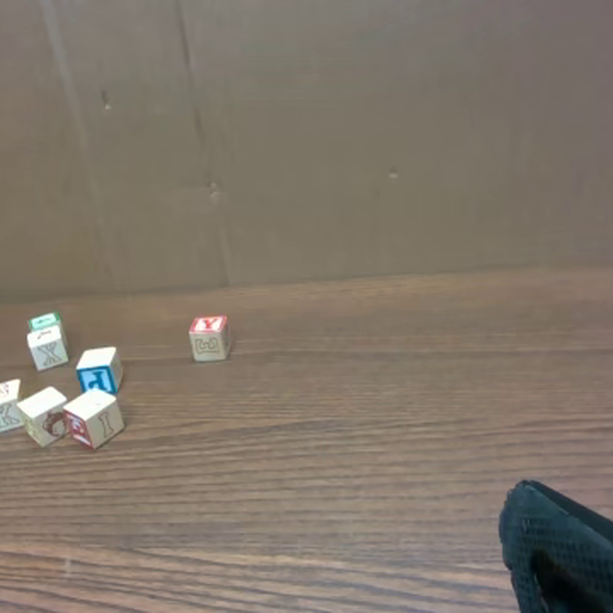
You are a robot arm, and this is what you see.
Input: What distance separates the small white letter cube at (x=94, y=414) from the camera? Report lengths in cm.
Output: 41.0
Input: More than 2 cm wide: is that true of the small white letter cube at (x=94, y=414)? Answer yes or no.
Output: Yes.
